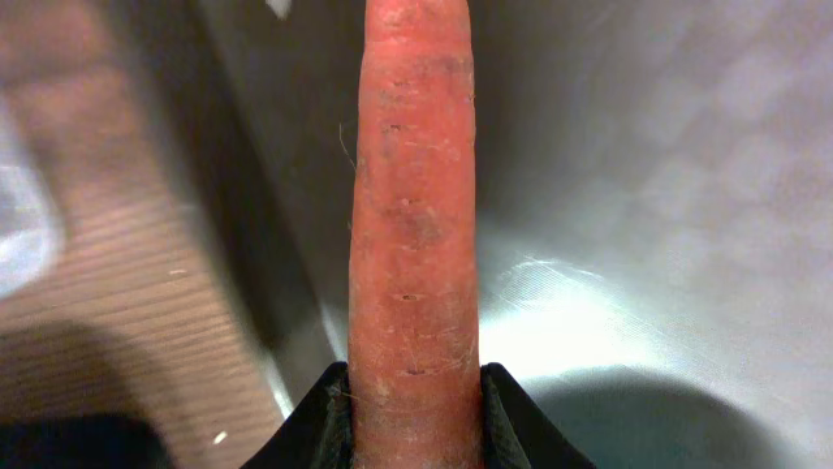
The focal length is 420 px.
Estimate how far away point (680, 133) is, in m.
0.092
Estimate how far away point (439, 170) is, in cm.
7.4
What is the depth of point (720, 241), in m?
0.099
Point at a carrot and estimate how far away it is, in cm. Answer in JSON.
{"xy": [414, 364], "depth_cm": 7.5}
